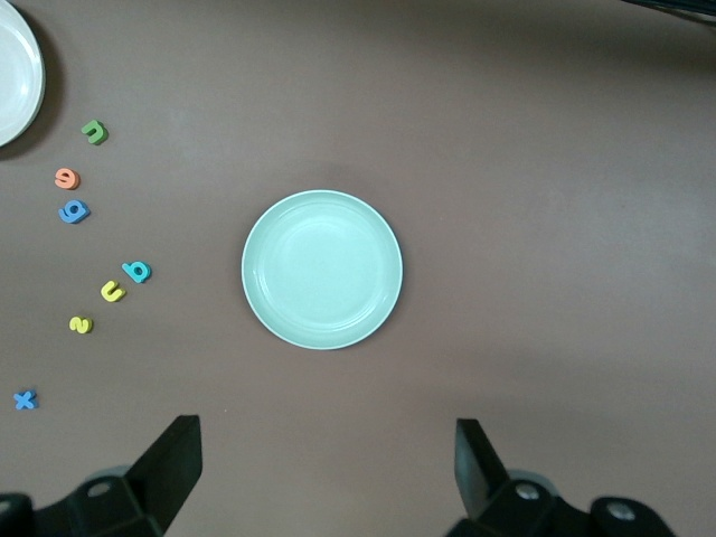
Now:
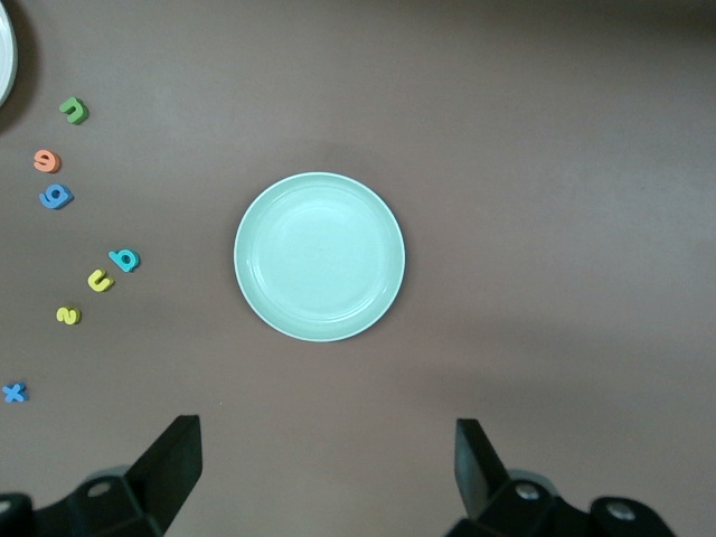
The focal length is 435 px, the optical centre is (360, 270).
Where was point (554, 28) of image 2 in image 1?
[538, 61]
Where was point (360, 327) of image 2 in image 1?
[360, 336]
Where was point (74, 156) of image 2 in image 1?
[93, 174]
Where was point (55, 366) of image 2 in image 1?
[66, 374]
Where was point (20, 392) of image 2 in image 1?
[31, 399]
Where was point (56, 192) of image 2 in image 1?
[74, 208]
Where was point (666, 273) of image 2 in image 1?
[647, 286]
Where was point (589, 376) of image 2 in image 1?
[577, 384]
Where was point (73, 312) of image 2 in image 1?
[85, 321]
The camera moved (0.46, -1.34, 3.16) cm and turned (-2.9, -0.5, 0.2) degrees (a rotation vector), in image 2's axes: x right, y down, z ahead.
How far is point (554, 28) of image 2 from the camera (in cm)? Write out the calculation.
Match in image 1: (538, 61)
Lens distortion: small
Without the rotation = (538, 61) rotated by (2.9, 0.5, -0.2) degrees = (546, 32)
Shift in x = 546 − 554 = -8 px, too small to triangulate
Estimated depth ≈ 48.0 cm
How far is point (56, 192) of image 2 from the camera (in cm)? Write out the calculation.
Match in image 1: (74, 208)
Lens distortion: small
Without the rotation = (74, 208) rotated by (2.9, 0.5, -0.2) degrees = (77, 187)
Shift in x = 77 − 56 = 21 px
Pixels from centre = 77 − 360 = -283 px
Depth = (focal length × move right − pixels from centre × move ahead) / shift = (435 × 0.46 − (-283) × 3.16) / 21 = (200.1 − (-894.28)) / 21 = 1094.38 / 21 = 52.1 cm
